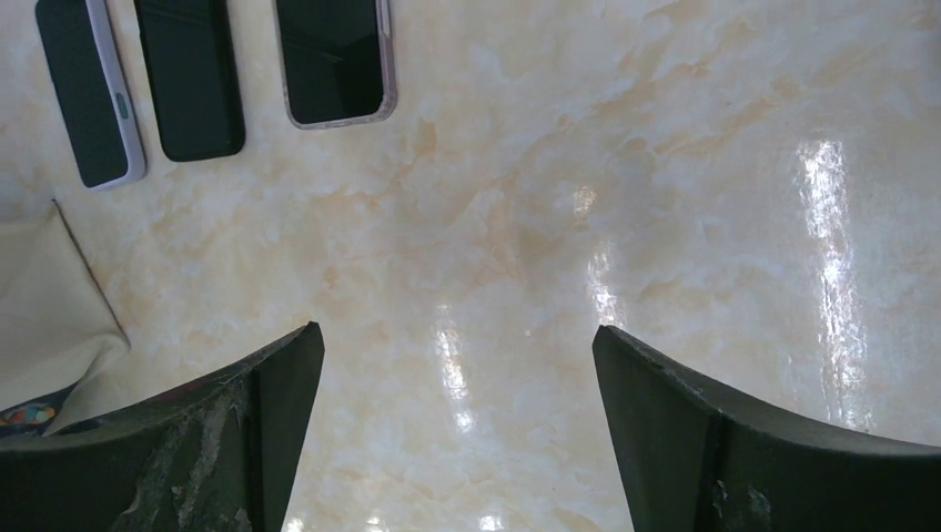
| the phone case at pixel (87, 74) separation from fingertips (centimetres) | 39.2 |
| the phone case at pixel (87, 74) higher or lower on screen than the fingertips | higher |
